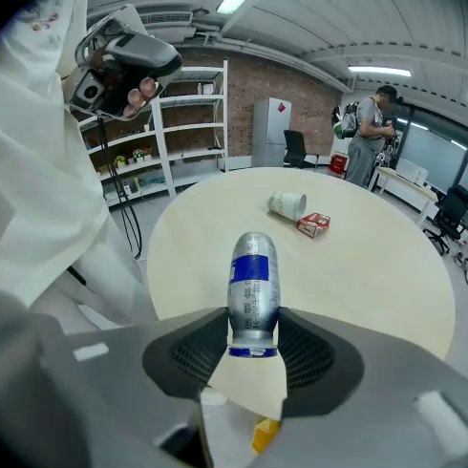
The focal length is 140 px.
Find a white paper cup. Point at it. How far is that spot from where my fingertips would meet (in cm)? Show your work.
Where the fingertips would meet: pixel (246, 307), depth ≈ 10.7 cm
White paper cup: pixel (285, 204), depth ≈ 35.5 cm
Ahead = object depth − fingertip depth = 35.5 − 10.7 = 24.8 cm
Right of the fingertips ≈ 8.1 cm
Down from the fingertips ≈ -14.2 cm
Distance = √(ahead² + right² + down²) = √(24.8² + 8.1² + (-14.2)²) = 29.7 cm
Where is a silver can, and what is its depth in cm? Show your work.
Pixel: (252, 298)
Opposite edges: (227, 294), (279, 294)
Size in the image = 279 − 227 = 52 px
Physical size ≈ 4.3 cm
Depth = focal length × physical size ÷ size in the image = 140 × 4.3 ÷ 52 = 11.6 cm
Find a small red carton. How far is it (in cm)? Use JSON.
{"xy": [312, 224], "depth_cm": 34.0}
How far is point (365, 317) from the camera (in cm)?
19.0
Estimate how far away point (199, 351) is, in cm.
8.0
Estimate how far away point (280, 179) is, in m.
0.65
